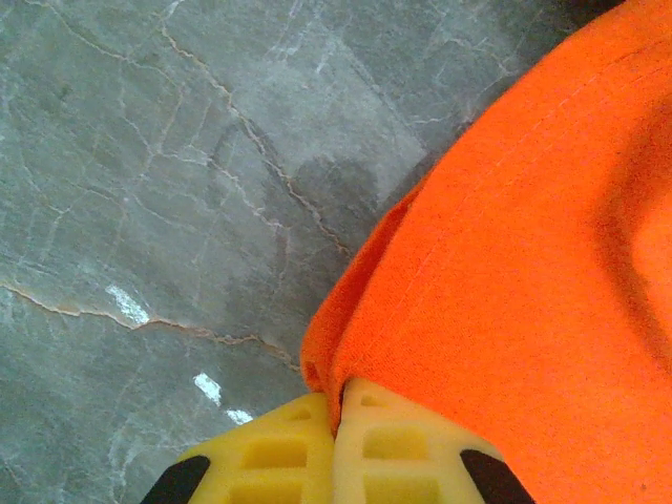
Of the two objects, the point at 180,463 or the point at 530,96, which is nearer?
the point at 180,463

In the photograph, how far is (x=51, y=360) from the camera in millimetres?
113

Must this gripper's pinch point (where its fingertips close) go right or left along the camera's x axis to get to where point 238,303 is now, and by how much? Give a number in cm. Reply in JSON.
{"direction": "left", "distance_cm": 2.6}

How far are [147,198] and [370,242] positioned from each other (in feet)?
0.196

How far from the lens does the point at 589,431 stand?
111mm

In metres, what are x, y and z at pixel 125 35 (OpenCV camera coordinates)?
(-0.052, -0.055, 0.104)

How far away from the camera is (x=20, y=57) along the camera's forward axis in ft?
0.340

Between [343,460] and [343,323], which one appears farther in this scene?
[343,323]

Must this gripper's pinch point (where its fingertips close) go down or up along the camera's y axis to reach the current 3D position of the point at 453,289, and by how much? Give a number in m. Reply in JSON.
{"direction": "up", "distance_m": 0.026}

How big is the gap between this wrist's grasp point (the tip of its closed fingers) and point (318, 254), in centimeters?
3.9

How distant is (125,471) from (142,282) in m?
0.056

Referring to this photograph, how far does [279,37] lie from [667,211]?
10.6 centimetres

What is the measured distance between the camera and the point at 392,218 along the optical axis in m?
0.106

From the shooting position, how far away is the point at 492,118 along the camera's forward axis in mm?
99

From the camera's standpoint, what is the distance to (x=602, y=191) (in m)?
0.102

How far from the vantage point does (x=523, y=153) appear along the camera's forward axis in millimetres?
100

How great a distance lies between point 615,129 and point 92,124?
13.1 cm

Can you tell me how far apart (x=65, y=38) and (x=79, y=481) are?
0.121 meters

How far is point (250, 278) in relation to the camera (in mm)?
112

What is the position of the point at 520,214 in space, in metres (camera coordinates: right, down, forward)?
(0.047, -0.009, 0.102)

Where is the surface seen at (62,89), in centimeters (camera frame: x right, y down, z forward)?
(-6.9, -4.2, 10.5)

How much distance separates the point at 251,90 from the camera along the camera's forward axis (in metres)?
0.106

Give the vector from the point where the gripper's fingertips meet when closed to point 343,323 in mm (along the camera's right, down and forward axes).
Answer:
(2, -19, 0)

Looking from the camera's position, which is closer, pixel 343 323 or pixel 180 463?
pixel 180 463

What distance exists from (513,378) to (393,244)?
0.049 m
